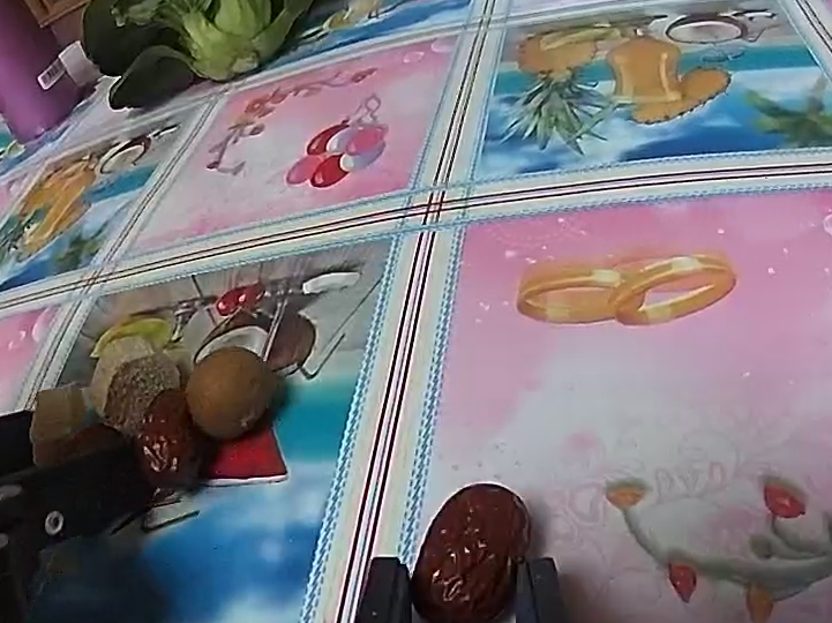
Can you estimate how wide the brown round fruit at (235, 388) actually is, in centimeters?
2.2
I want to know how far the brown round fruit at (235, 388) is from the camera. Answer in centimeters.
16.6
